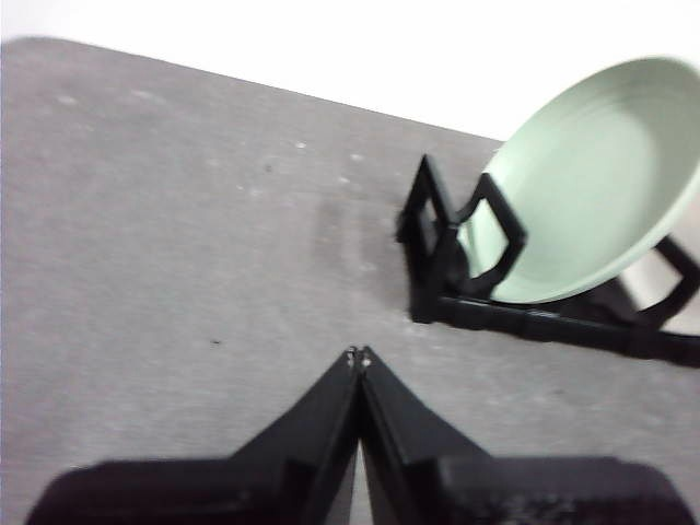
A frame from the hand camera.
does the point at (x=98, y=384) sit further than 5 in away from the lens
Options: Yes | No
Yes
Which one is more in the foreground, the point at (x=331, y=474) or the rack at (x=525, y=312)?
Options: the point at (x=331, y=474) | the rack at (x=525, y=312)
the point at (x=331, y=474)
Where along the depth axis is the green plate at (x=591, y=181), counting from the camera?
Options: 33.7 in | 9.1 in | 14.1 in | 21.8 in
14.1 in
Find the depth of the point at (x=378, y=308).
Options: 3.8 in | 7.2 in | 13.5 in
13.5 in
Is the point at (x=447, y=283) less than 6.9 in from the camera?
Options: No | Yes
No
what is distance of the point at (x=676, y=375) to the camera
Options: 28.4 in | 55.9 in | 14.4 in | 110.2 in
14.4 in
